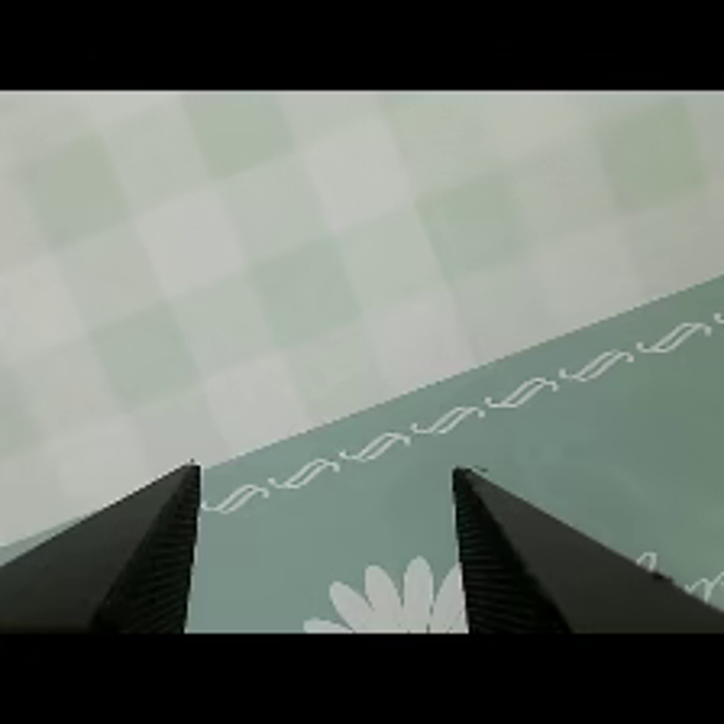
* **distance camera to the spot at [460, 279]:** 337mm
* **camera depth of the spot at [163, 457]:** 356mm
* **camera range to the spot at [712, 538]:** 355mm
